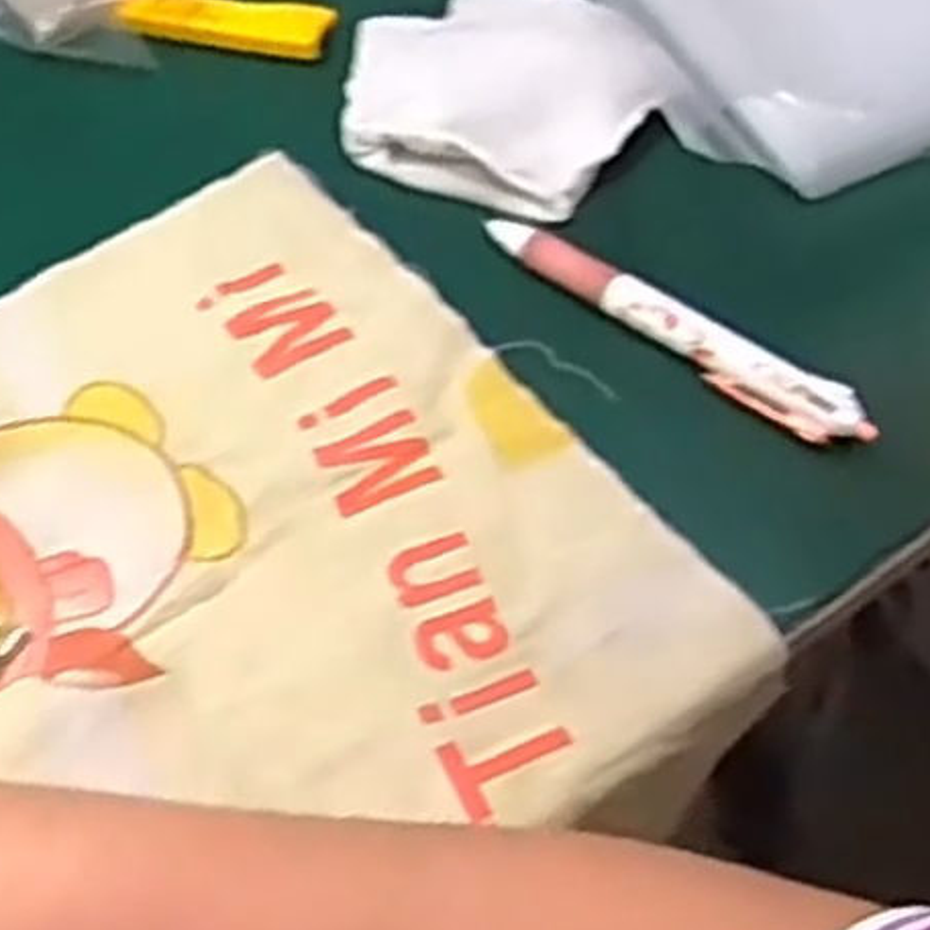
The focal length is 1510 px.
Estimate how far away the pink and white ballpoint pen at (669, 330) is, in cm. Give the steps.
Edges: (486, 233), (876, 439)
Real size across the view ≈ 13.8 cm
Size in pixels = √((876 − 486)² + (439 − 233)²) = 441 px
Depth = focal length × real size / size in pixels = 1510 × 13.8 / 441 = 47.3 cm
